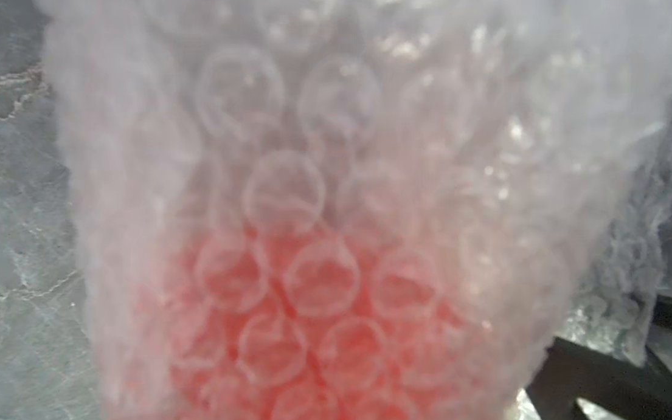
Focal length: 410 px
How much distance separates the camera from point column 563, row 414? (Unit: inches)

3.8

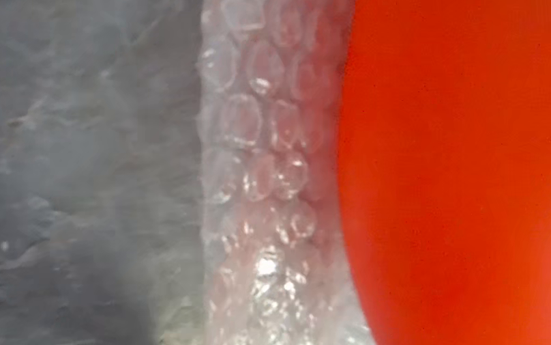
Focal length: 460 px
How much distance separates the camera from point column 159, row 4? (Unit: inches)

3.8

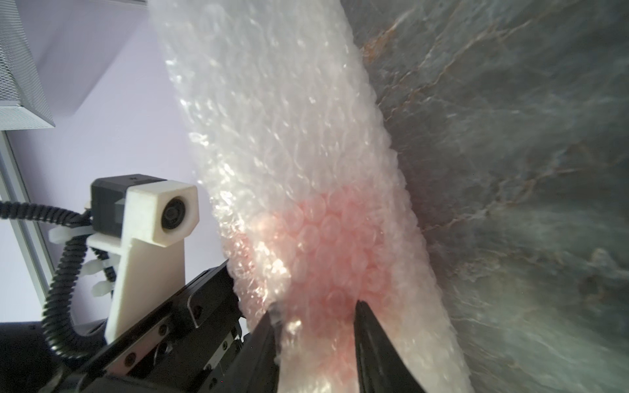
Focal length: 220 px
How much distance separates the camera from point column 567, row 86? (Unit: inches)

2.7

